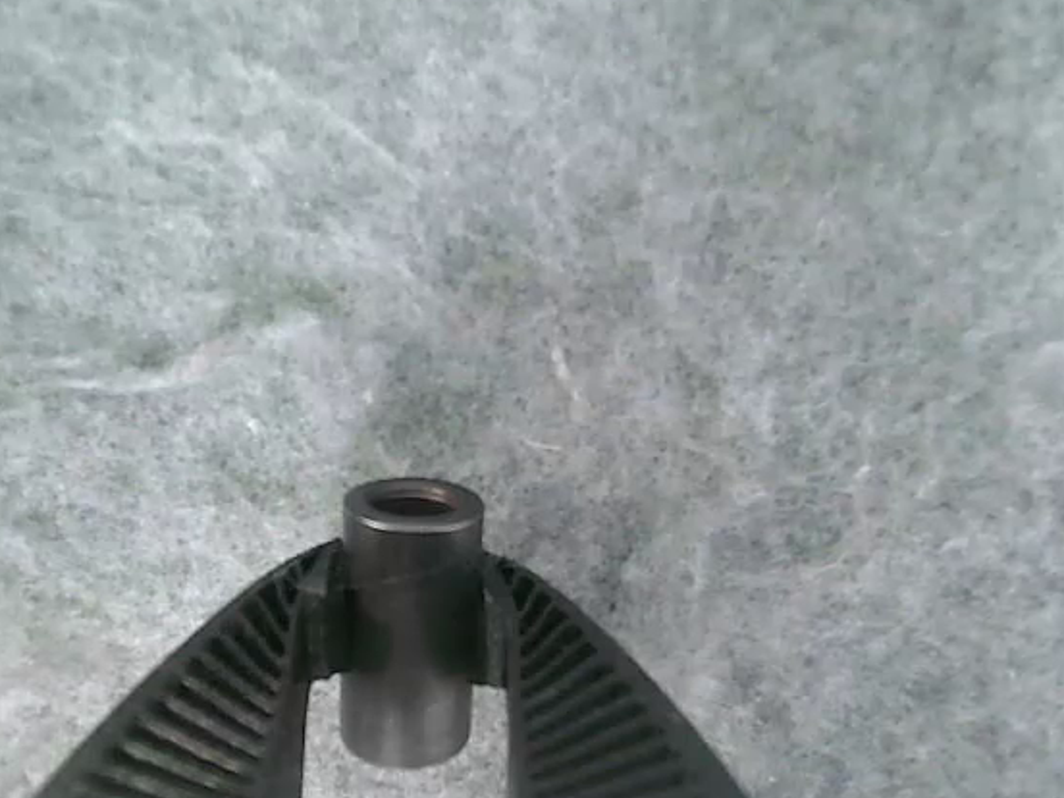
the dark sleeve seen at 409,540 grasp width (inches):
0.7
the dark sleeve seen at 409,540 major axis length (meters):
0.039
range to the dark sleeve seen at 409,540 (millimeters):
108
